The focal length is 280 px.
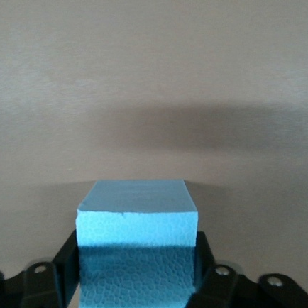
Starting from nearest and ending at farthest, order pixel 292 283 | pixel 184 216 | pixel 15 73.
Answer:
pixel 292 283 → pixel 184 216 → pixel 15 73

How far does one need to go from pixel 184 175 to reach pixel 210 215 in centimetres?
3.3

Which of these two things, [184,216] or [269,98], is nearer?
[184,216]

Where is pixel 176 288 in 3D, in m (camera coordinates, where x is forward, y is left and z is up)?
(0.135, -0.011, -0.066)

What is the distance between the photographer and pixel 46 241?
185 mm

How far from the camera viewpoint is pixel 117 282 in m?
0.13

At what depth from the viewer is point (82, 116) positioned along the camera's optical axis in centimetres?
17.3

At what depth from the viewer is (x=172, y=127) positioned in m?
0.18

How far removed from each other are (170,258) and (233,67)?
12.0 centimetres

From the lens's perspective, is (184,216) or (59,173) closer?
(184,216)

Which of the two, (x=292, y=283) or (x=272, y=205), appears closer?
(x=292, y=283)

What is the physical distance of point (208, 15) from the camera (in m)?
0.17

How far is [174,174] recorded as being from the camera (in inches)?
7.09

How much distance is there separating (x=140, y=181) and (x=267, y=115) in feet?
0.30

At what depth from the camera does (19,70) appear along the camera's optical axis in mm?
168

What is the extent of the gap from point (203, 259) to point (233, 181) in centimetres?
7.0

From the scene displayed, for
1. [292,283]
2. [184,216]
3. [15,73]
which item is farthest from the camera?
[15,73]

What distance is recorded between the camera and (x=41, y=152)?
6.93 inches

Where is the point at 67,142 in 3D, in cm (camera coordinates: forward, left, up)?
(17.5, 5.5, 0.7)

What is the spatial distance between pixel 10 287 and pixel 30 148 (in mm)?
89

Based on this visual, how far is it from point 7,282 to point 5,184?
0.08 metres

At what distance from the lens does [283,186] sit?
183mm

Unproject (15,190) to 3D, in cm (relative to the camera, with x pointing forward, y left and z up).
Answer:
(17.9, 9.0, -2.4)
